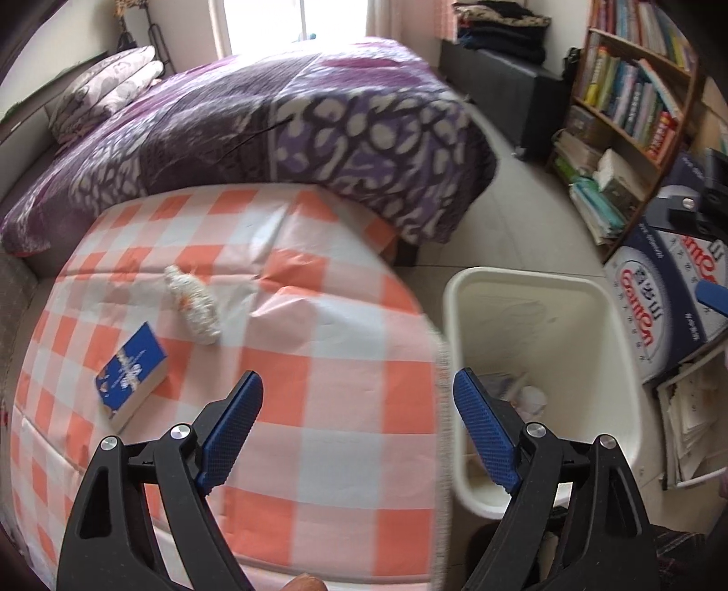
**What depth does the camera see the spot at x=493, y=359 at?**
Approximately 39.4 cm

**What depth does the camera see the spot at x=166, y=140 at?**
Approximately 31.8 cm

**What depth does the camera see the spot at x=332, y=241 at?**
Approximately 29.2 cm

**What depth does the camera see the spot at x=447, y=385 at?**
Approximately 19.9 cm

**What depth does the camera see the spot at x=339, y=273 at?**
Approximately 26.8 cm

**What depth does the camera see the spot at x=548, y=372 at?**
Approximately 34.4 cm

